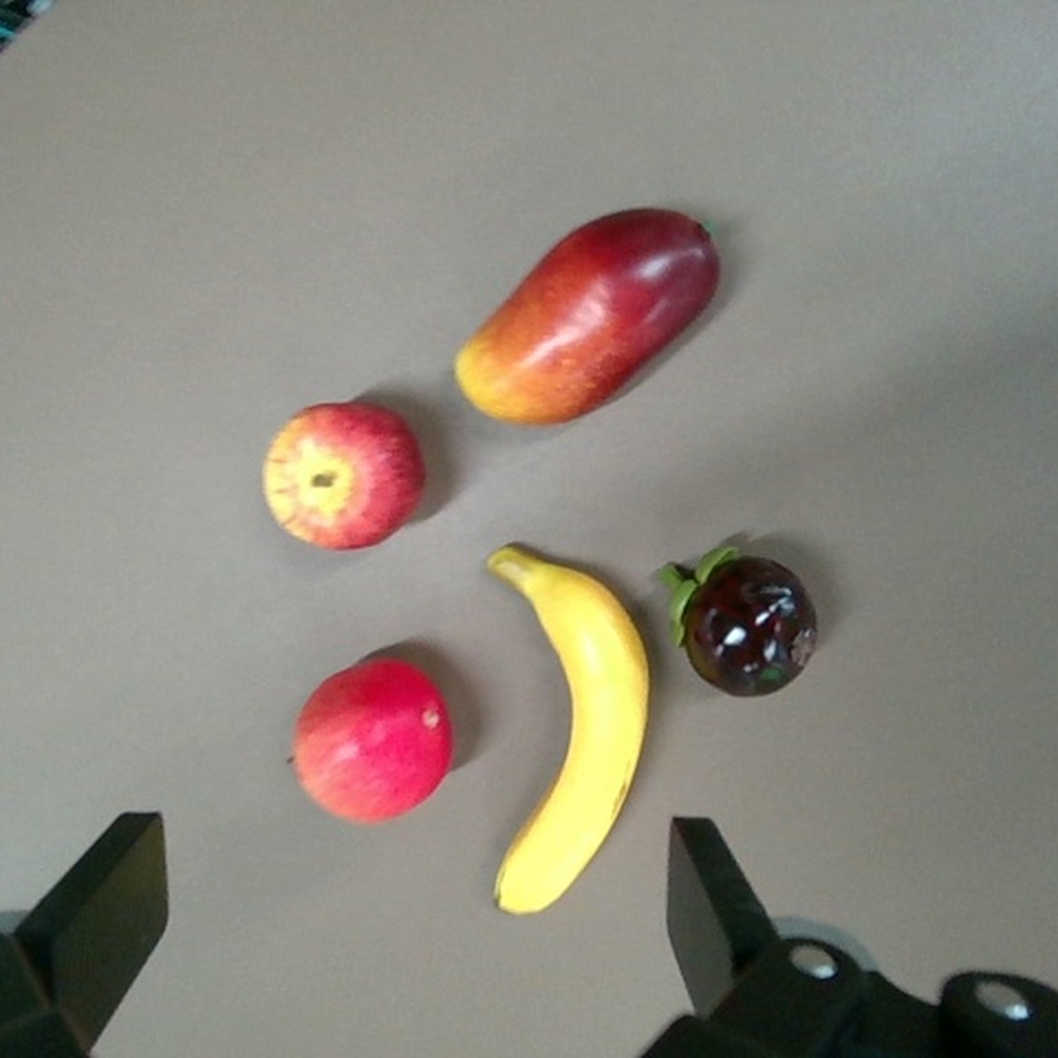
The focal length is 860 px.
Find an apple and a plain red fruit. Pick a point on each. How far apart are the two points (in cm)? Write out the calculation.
Apple: at (342, 477), depth ~ 37.6 cm
Plain red fruit: at (375, 743), depth ~ 39.6 cm
Gap across the image ~ 12.3 cm
Depth gap = 39.6 - 37.6 = 2.0 cm
Total distance = sqrt(gap across the image**2 + depth gap**2) = sqrt(12.3**2 + 2.0**2) = 12.5 cm
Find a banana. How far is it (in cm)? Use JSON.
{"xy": [583, 730], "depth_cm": 40.1}
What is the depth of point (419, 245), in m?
0.411
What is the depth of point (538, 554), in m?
0.428
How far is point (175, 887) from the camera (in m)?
0.523
